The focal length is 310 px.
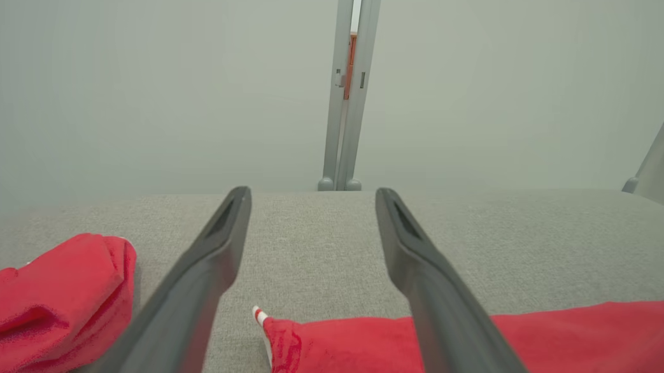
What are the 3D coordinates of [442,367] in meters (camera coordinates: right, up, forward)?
(0.022, -0.036, 0.064)

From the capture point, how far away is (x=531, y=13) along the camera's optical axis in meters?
0.701

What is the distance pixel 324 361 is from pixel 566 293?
262mm

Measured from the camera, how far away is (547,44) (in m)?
0.746

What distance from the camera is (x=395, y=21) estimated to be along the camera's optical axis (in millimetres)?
648

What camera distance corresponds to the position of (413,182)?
84.8 centimetres

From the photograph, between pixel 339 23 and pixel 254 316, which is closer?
pixel 254 316

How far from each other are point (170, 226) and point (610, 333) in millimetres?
421

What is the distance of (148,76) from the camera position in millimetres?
592

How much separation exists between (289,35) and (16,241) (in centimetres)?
55.4

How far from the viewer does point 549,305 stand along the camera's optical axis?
0.983ft

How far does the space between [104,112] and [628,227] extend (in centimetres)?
93.3

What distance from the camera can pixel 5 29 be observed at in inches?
19.38

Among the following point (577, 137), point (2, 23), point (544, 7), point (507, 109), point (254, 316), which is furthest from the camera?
point (577, 137)

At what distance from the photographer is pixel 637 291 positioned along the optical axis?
1.091ft

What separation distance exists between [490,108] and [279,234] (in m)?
0.678

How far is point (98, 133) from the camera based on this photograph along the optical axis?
0.618m

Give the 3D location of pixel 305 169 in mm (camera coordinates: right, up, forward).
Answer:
(-67, 43, 773)

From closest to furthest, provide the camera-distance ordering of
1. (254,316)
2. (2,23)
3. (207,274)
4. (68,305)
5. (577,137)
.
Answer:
(207,274)
(68,305)
(254,316)
(2,23)
(577,137)

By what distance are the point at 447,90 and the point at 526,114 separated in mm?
240

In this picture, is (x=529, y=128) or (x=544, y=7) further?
(x=529, y=128)

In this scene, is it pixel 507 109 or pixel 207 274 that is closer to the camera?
pixel 207 274

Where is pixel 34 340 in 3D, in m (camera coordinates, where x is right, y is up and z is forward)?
(-0.161, -0.084, 0.149)
